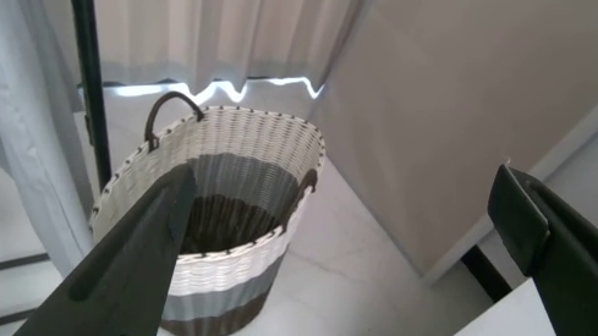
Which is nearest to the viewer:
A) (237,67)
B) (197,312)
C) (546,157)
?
(197,312)

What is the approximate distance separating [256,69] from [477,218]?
3.715ft

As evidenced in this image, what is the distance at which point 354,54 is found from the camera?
1464 mm

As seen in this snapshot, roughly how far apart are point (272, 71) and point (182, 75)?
1.342 ft

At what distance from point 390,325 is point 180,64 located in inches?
48.04

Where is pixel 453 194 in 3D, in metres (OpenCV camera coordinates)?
(0.465, 0.082, 1.168)

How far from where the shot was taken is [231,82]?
5.662 ft

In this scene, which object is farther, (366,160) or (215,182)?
(366,160)

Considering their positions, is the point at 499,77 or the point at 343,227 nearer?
the point at 499,77

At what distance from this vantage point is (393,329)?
1124 millimetres

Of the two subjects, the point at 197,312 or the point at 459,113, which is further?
the point at 459,113

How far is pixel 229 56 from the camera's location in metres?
1.635

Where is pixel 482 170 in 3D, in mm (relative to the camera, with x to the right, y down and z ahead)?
(516, 7, 1089)

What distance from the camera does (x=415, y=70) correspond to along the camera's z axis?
1.245 m

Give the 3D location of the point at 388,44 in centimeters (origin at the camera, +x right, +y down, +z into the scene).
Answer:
(29.9, -41.0, 132.7)

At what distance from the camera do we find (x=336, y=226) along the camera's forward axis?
1.317 metres

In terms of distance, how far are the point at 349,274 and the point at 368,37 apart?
81.6cm

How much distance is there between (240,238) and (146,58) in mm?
825

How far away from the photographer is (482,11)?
105.4 centimetres

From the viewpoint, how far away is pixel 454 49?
1129mm

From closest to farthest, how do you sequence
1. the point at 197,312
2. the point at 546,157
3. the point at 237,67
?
the point at 197,312
the point at 546,157
the point at 237,67

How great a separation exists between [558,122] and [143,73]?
54.38 inches

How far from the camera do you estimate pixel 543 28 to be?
0.934 m
